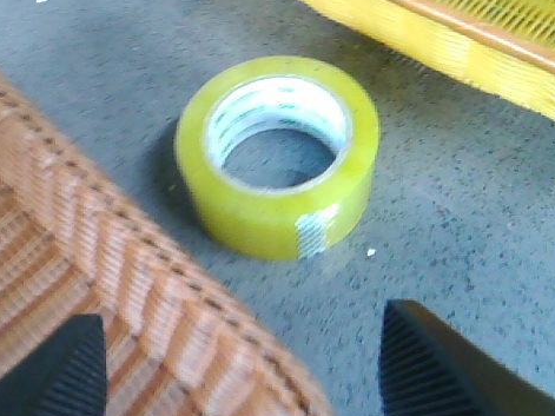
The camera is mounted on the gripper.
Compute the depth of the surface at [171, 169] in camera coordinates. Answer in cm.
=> Approximately 37.0 cm.
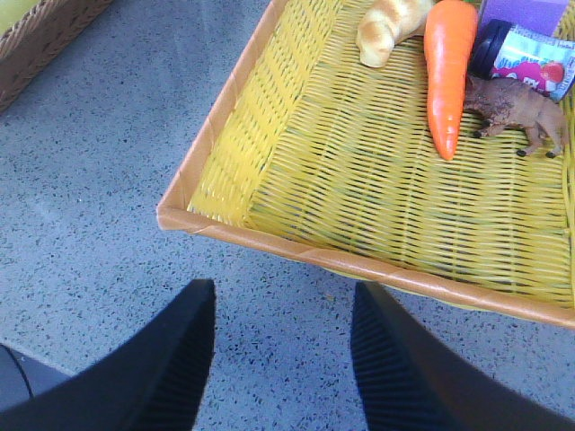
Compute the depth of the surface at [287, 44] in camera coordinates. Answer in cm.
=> Approximately 35.2 cm.
